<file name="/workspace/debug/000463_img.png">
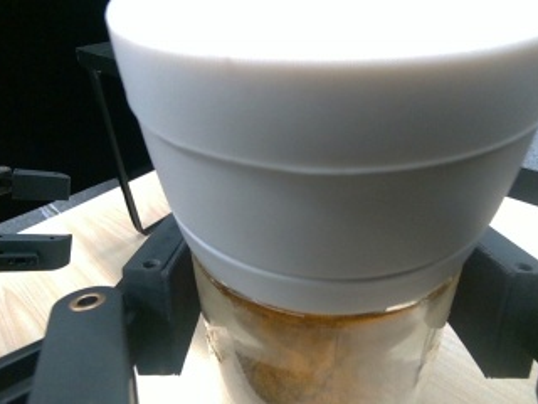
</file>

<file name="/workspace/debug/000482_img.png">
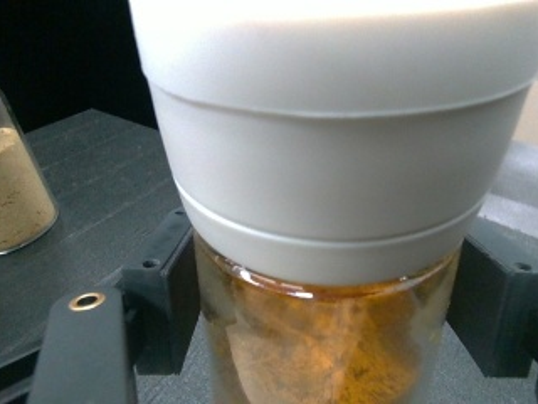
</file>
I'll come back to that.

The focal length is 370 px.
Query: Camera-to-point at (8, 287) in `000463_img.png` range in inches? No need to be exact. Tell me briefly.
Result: It's about 13 in away.
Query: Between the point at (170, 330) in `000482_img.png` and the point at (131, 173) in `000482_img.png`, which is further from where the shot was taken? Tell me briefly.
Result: The point at (131, 173) in `000482_img.png` is further.
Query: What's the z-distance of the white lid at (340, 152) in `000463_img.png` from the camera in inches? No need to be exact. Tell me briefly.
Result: 2 in from the camera.
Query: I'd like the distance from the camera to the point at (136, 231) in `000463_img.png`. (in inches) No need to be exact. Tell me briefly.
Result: It's about 16 in away.
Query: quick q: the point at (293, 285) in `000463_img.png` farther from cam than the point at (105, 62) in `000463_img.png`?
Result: No.
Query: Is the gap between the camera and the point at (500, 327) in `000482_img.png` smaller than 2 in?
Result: No.
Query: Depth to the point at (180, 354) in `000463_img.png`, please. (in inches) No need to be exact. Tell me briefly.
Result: I'd estimate 3 in.
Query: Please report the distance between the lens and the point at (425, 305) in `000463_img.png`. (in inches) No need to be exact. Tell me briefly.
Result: Maybe 3 in.
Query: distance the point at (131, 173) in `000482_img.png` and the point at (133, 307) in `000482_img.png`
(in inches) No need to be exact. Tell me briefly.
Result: About 21 in apart.
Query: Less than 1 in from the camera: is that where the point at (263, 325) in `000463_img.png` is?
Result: No.
